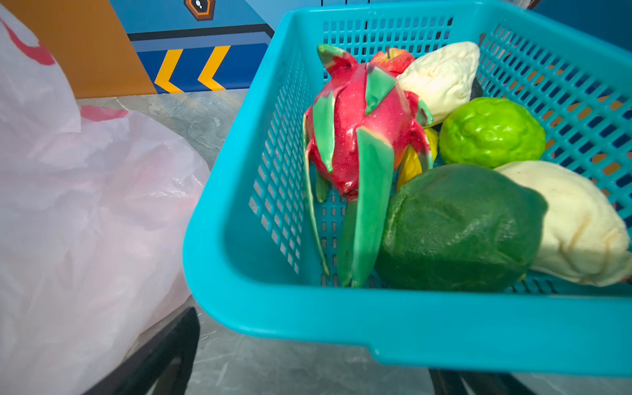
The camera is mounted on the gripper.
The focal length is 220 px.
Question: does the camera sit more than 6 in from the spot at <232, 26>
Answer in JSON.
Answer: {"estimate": true}

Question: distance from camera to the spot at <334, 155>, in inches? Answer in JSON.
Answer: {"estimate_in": 5.3}

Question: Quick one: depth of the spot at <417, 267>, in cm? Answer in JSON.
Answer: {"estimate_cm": 10.2}

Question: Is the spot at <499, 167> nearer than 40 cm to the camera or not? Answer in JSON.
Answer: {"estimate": true}

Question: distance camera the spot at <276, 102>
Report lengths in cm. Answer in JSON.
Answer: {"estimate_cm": 15.9}

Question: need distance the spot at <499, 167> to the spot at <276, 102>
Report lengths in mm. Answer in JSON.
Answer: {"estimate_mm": 162}

